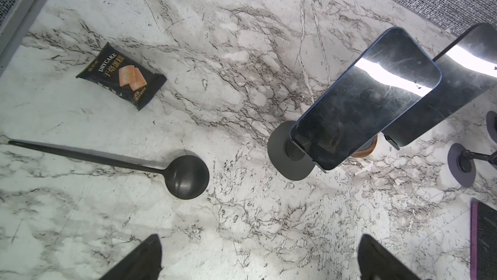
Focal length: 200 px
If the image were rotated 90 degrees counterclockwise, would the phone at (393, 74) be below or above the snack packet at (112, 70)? Above.
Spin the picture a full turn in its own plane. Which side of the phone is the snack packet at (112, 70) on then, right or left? Left.
